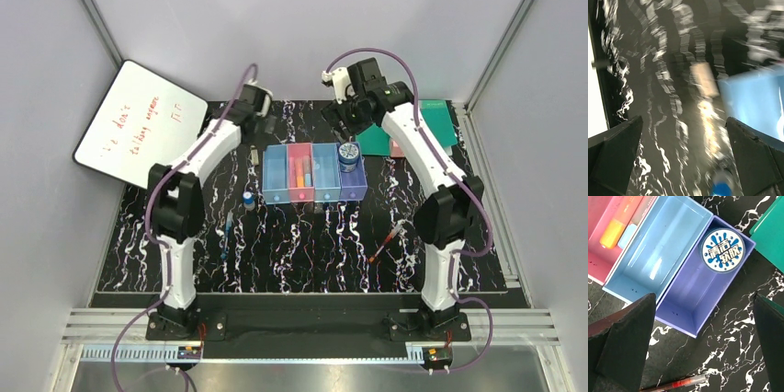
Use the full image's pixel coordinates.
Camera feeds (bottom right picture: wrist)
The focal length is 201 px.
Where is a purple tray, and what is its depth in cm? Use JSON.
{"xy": [693, 300], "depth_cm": 36.6}
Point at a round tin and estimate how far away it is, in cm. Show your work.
Location: (721, 250)
Edges: (714, 270), (731, 230)
Size in pixels = √((731 − 714)² + (270 − 230)²) = 43 px
Actual size ≈ 6.0 cm
Depth = focal length × actual size ÷ size in pixels = 201 × 6.0 ÷ 43 = 28.0 cm
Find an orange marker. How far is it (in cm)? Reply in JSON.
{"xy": [621, 213], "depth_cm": 30.5}
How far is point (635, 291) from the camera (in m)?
0.313
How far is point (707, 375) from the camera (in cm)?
40.3
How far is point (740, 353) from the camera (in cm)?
40.1
